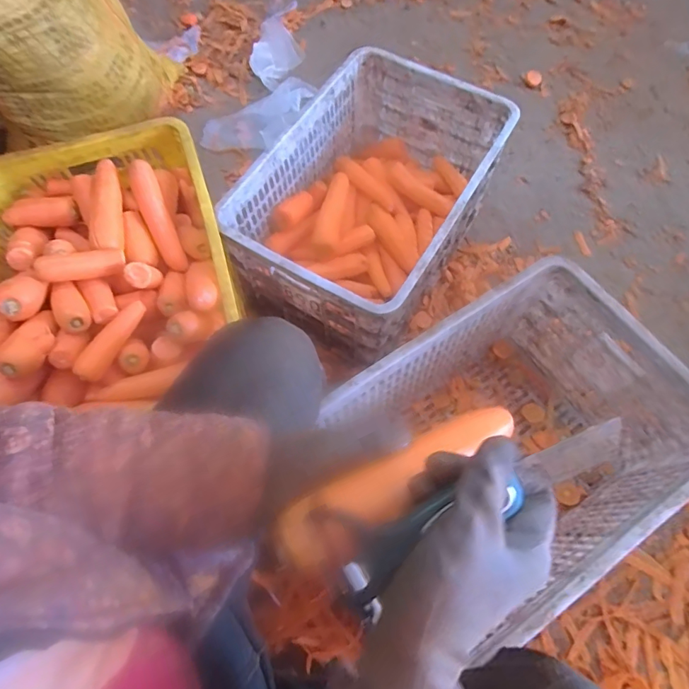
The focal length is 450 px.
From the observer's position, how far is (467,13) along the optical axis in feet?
4.79

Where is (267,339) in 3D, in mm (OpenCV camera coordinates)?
(-81, -6, 474)

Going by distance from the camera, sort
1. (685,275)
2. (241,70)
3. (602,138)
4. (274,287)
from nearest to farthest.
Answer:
(274,287), (685,275), (602,138), (241,70)

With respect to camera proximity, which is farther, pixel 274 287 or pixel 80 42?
pixel 80 42

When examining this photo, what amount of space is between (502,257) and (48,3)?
1036 millimetres

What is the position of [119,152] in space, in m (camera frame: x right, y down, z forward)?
(-0.412, -0.351, 0.824)

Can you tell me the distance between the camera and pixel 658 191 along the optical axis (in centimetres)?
114.1

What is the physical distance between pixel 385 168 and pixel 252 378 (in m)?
0.68

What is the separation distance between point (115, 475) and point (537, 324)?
2.445 feet

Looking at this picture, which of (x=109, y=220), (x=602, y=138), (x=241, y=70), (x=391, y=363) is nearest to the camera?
(x=391, y=363)

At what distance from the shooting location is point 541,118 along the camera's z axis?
1240 millimetres

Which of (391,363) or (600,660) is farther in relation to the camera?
(600,660)

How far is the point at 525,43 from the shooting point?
1358 millimetres

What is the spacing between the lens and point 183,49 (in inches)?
53.43

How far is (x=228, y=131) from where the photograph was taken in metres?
1.20

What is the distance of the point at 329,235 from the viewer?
89.4cm

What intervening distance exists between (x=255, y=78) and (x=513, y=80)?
0.74 metres

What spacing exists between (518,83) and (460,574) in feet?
4.73

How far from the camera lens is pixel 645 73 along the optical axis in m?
1.36

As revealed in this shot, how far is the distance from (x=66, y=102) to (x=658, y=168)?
4.759ft

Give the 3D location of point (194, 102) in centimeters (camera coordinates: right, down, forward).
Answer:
(-43.6, -70.3, 130.7)

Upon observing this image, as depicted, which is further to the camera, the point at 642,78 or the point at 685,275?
the point at 642,78

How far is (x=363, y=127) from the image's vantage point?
106.3 centimetres
